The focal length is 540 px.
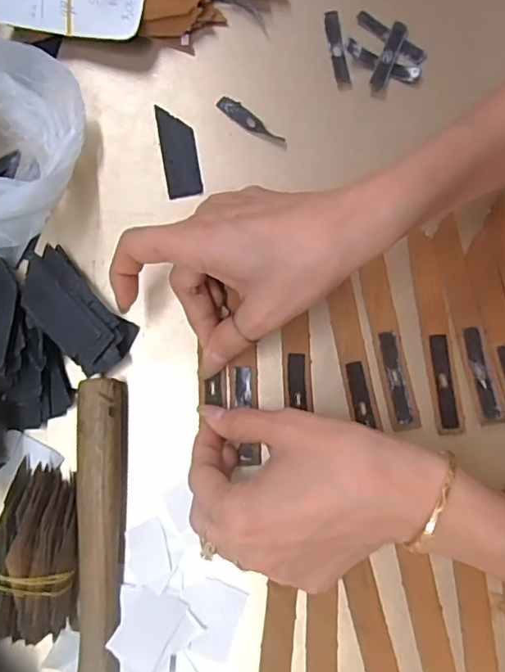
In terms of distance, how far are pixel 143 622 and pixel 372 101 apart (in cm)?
34.2

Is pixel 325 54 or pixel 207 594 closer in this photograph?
pixel 207 594

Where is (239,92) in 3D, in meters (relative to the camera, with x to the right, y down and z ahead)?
(-0.008, -0.162, 0.354)

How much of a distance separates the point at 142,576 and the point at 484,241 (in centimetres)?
27.9

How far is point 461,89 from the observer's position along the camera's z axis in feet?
1.150

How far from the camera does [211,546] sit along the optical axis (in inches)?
11.02

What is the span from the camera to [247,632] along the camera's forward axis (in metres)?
0.303

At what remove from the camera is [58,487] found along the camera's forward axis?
0.994 feet

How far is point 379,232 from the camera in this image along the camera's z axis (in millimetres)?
252

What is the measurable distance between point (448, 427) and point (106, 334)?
0.665 ft

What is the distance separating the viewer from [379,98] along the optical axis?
0.353 m

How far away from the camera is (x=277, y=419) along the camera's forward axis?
27.8 centimetres

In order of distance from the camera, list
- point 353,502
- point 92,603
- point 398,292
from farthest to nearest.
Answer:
point 398,292
point 92,603
point 353,502

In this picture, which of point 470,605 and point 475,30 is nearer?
point 470,605

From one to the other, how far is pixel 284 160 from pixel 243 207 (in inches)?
3.82

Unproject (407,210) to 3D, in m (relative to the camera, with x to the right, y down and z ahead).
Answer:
(0.072, -0.058, 0.251)

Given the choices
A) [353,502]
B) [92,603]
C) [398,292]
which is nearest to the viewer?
[353,502]

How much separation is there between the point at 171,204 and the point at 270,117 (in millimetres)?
86

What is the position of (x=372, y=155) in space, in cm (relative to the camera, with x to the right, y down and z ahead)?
(7.8, -11.7, 34.8)

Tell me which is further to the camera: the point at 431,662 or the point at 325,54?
the point at 325,54

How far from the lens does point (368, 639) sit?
29.5 centimetres

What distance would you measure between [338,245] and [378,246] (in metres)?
0.019

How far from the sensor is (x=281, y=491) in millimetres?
247
